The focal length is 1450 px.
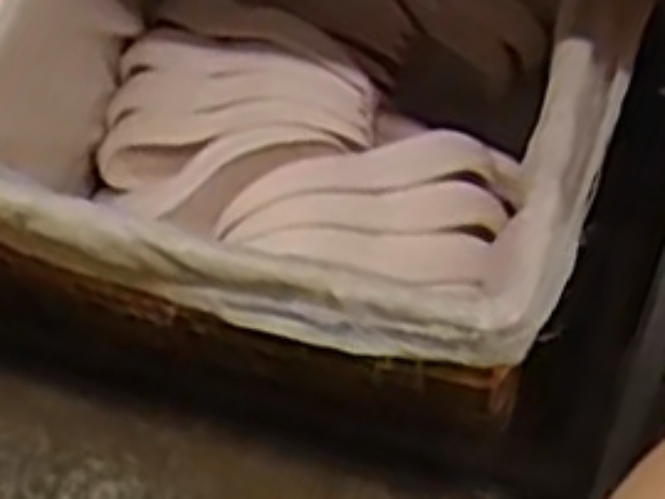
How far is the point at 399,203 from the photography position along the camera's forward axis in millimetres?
1288

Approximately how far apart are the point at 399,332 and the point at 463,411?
9.59 inches

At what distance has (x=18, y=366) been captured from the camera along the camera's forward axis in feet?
5.195

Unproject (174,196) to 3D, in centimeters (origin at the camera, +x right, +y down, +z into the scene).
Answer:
(-14.8, -5.0, 135.4)

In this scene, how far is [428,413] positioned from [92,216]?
1.245ft

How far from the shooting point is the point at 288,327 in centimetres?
109.7

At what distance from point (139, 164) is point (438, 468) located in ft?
1.381

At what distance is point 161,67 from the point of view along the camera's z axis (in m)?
1.404

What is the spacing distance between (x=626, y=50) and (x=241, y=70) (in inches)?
13.74

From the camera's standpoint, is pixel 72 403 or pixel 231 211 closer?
pixel 231 211

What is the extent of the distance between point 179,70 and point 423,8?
0.901ft

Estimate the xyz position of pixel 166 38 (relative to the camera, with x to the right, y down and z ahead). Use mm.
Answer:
(-163, -207, 1408)

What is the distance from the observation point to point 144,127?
1.378m

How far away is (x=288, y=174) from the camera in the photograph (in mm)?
1311

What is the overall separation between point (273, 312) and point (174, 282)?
0.081 metres

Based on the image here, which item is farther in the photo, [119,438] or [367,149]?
[119,438]

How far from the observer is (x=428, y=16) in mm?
1499

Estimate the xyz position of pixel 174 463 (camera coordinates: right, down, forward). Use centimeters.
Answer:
(-16.4, 22.1, 151.7)

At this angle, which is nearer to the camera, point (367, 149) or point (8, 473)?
point (367, 149)

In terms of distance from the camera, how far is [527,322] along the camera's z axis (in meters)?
1.032

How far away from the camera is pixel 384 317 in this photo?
1.051 metres
